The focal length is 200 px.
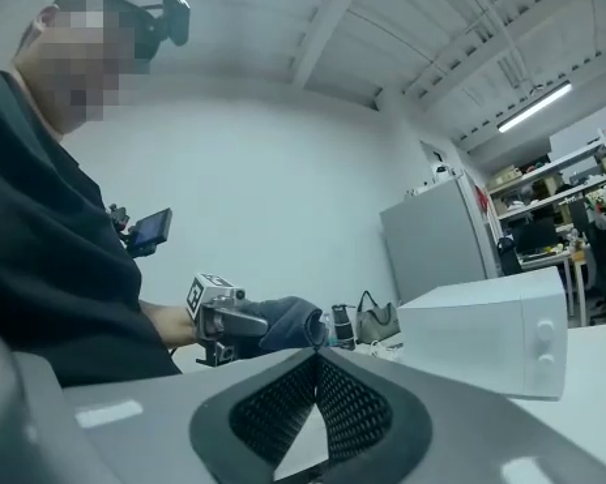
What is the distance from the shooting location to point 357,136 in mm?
1500

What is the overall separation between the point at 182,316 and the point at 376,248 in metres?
1.151

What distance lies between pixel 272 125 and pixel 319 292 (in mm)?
1099

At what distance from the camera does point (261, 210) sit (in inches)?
40.96

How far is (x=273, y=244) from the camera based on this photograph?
1012 mm

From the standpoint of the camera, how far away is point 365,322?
3.122 ft

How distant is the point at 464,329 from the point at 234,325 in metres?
0.508

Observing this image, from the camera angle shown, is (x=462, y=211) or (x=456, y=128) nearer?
(x=462, y=211)

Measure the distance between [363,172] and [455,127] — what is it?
2272 millimetres

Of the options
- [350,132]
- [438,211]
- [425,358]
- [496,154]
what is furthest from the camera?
[496,154]

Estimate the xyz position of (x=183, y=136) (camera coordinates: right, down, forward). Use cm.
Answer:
(-69.3, -61.0, 100.4)

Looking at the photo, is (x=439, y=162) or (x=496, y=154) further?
(x=496, y=154)

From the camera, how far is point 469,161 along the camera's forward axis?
2474 mm

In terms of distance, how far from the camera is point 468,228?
28.61 inches

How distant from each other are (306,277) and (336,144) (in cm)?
100.2

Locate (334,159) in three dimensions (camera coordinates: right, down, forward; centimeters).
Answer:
(21.5, -57.7, 132.7)

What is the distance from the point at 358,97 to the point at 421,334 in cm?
215.9

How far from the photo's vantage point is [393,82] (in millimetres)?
1582

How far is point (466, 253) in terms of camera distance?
0.734 m

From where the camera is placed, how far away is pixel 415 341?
0.495m

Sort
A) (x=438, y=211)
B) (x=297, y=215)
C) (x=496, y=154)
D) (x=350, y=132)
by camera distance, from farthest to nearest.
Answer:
1. (x=496, y=154)
2. (x=350, y=132)
3. (x=297, y=215)
4. (x=438, y=211)

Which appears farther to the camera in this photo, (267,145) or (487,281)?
(267,145)

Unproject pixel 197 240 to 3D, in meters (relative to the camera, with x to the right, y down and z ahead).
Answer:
(-0.495, -0.010, 0.892)
